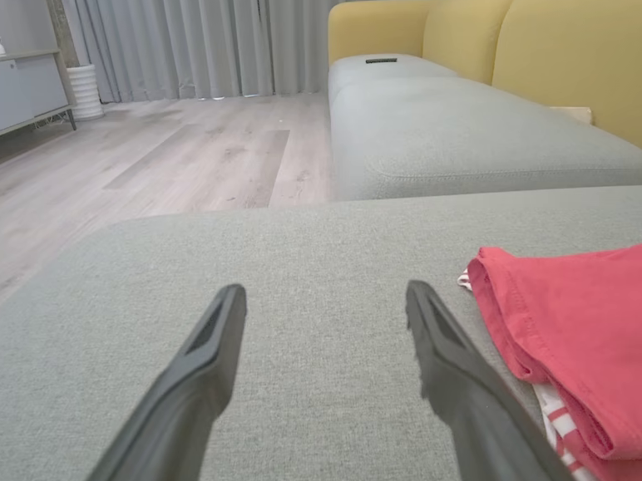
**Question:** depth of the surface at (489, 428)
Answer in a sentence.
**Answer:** Along the camera's viewing axis, the surface at (489, 428) is 6.2 cm out.

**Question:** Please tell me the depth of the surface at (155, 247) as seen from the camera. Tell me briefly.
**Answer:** The surface at (155, 247) sits 42.5 cm from the camera.

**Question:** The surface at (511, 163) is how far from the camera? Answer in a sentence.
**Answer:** From the viewpoint of this photo, the surface at (511, 163) is 70.1 cm away.

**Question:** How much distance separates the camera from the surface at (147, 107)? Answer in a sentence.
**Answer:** Relative to the camera, the surface at (147, 107) sits at a depth of 343.6 cm.

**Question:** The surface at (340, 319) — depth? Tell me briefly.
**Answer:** The scene depth at the surface at (340, 319) is 29.1 cm.

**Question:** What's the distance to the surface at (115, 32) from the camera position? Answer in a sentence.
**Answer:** The estimated depth of the surface at (115, 32) from the camera is 354.4 cm.

